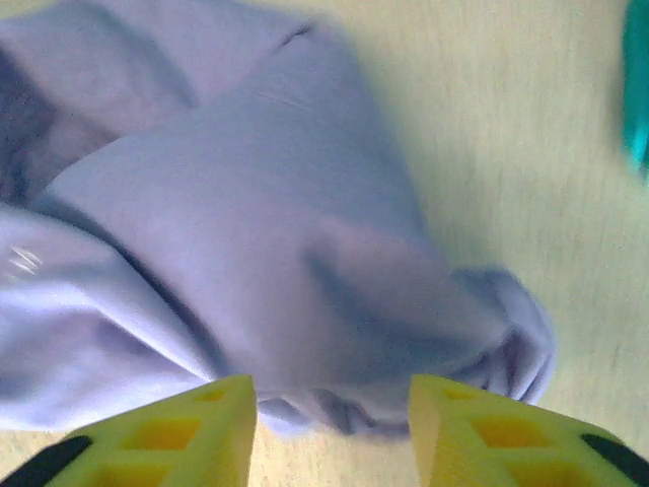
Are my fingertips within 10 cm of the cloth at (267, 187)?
No.

